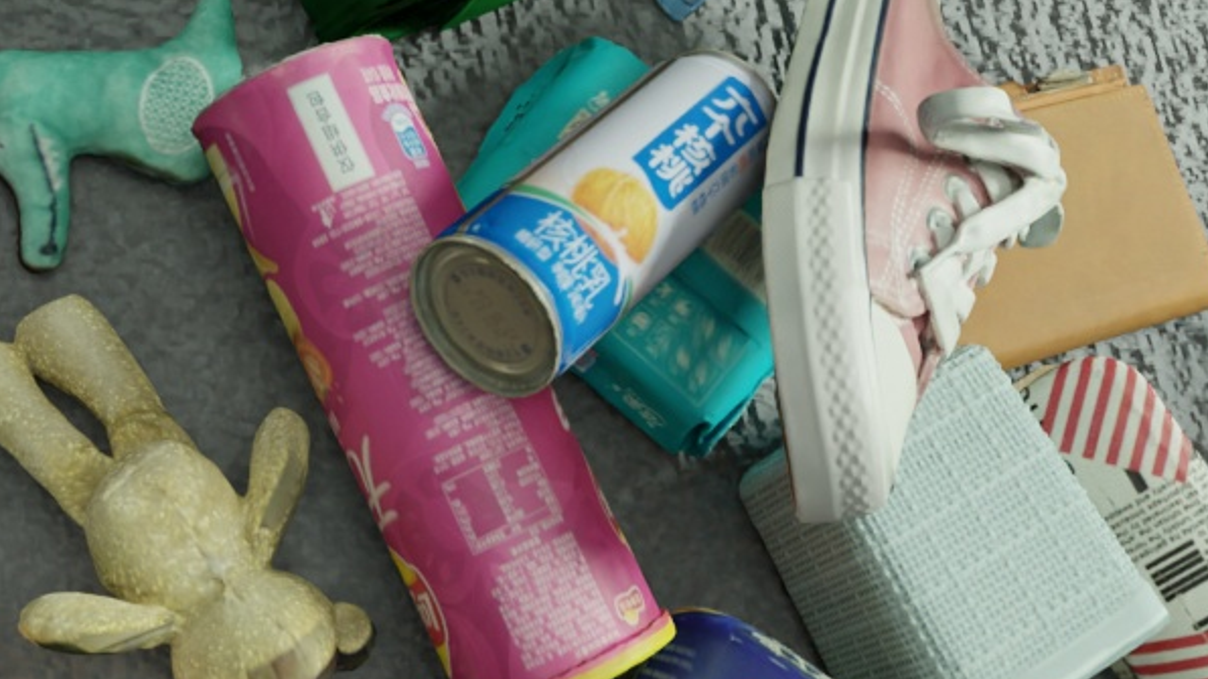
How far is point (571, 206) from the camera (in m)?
0.542
